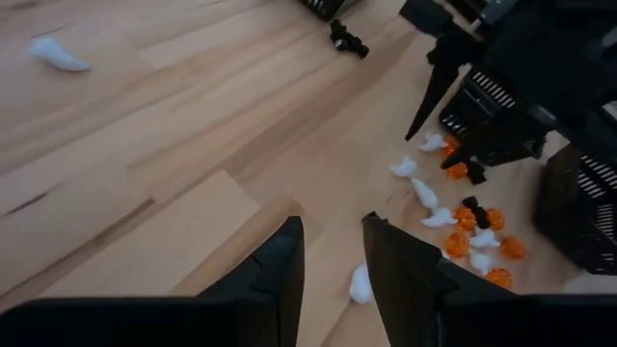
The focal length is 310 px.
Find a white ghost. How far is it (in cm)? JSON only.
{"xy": [361, 292], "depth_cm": 22.4}
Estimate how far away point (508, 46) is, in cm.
19.3
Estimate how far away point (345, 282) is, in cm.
23.1
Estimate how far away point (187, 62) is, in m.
0.264
